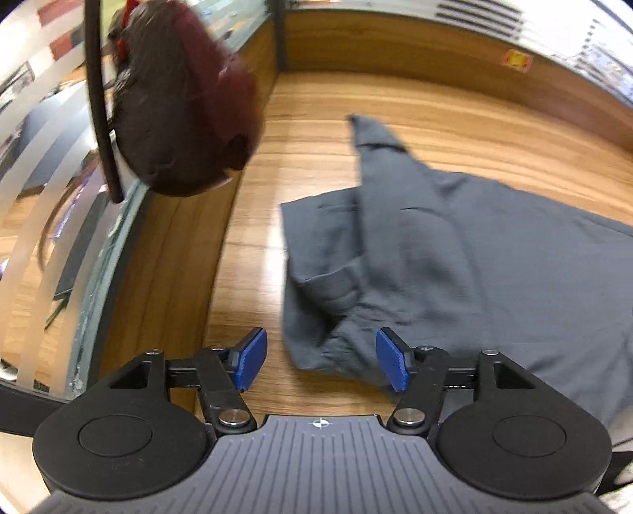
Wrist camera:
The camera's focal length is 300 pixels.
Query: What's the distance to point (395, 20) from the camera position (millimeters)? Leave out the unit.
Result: 331
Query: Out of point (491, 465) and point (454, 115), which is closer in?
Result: point (491, 465)
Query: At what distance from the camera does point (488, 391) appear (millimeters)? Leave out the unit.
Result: 68
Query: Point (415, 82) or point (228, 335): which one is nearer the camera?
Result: point (228, 335)
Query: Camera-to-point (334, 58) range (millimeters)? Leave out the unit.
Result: 402
